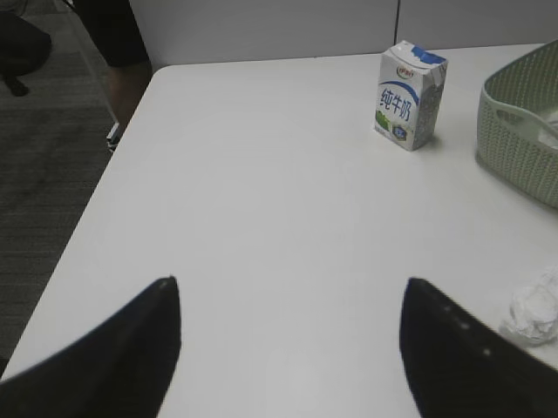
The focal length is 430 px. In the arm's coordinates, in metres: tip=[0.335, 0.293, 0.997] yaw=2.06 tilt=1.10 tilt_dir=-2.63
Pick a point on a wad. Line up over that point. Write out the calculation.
Wad: pixel (533, 305)
Where the gripper would land: below the image
Gap right in the image ~ 0.196 m
Gap up in the image ~ 0.112 m
Image right, in the arm's axes = (cos(yaw), sin(yaw)) = (cos(2.06), sin(2.06)) = (-0.470, 0.883)
Image up, in the arm's axes = (-sin(yaw), cos(yaw)) = (-0.883, -0.470)
Move = gap right * image right + gap up * image up = 0.196 * (-0.470, 0.883) + 0.112 * (-0.883, -0.470) = (-0.191, 0.120) m
Goal = tip + move = (0.335, 0.293) + (-0.191, 0.120) = (0.144, 0.413) m
Length of the move = sqrt((-0.191)**2 + 0.120**2) = 0.226 m
Lined up already (within 0.02 m)? 0.226 >= 0.02, so no
